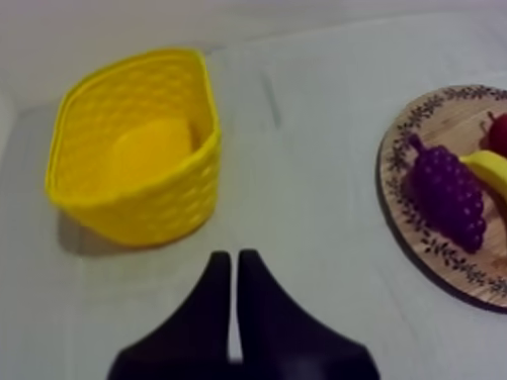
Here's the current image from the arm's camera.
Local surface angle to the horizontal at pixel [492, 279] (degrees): 6
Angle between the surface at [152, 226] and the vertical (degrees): 6
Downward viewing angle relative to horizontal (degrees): 53
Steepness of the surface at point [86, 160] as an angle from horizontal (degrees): 79
